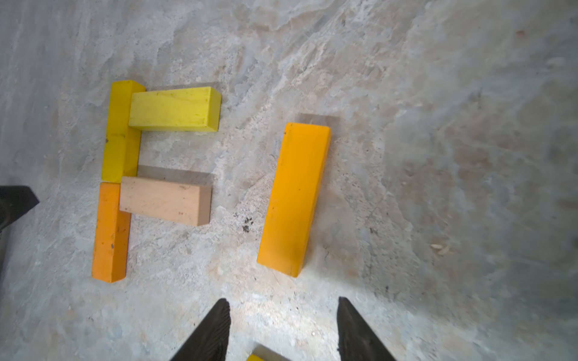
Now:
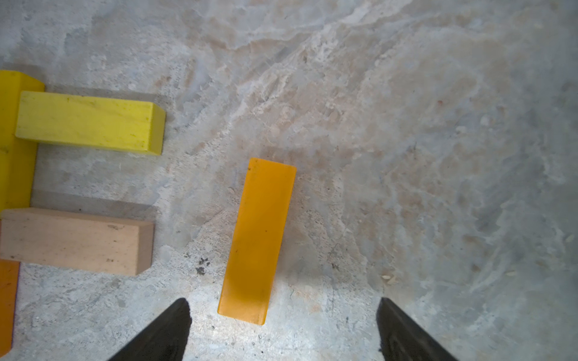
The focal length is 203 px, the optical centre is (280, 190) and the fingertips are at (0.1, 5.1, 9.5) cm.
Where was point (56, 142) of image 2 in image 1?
[150, 127]
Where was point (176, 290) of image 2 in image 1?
[227, 244]
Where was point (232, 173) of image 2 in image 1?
[273, 141]
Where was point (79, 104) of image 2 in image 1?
[164, 96]
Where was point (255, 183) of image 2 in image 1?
[290, 146]
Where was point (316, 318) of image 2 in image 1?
[351, 282]
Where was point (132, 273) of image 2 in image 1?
[194, 224]
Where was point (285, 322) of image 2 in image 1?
[320, 283]
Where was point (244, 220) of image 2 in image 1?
[279, 180]
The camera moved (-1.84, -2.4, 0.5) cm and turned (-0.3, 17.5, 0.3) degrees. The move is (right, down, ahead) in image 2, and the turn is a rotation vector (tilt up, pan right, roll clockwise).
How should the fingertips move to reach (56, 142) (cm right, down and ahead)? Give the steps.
Match in image 1: (150, 127)
Lens distortion: small
Corrected for the turn = (150, 127) rotated by (0.3, -17.5, -0.3) degrees = (36, 107)
Disparity in y = 107 − 142 = -35 px
Pixels from centre = 107 − 190 = -83 px
Depth = (focal length × move down − pixels from centre × move ahead) / disparity = (203 × (-2.4) − (-83) × 0.5) / (-35) = (-487.2 − (-41.5)) / (-35) = -445.7 / (-35) = 12.7 cm
Right of the camera = (x − centre x) × depth / focal length = (56 − 280) × 12.7 / 203 = -14.0 cm
Down from the camera = (y − centre y) × depth / focal length = (142 − 190) × 12.7 / 203 = -3.0 cm
From the fingertips = (right, down, depth) − fingertips = (-14.0, -3.0, 12.7) − (0.1, 5.1, 9.5) = (-14.1, -8.1, 3.2) cm
Is that point where the fingertips would close? no
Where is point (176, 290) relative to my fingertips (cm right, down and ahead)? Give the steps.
Match in image 1: (227, 244)
Lens distortion: small
Corrected for the turn = (227, 244) rotated by (0.3, -17.5, -0.3) degrees = (153, 251)
Disparity in y = 251 − 290 = -39 px
Pixels from centre = 251 − 190 = 61 px
Depth = (focal length × move down − pixels from centre × move ahead) / disparity = (203 × (-2.4) − 61 × 0.5) / (-39) = (-487.2 − 30.5) / (-39) = -517.7 / (-39) = 13.3 cm
Right of the camera ≈ -6.8 cm
Down from the camera ≈ 6.1 cm
From the fingertips = (right, down, depth) − fingertips = (-6.8, 6.1, 13.3) − (0.1, 5.1, 9.5) = (-6.9, 1.0, 3.8) cm
Is that point where the fingertips would close? no
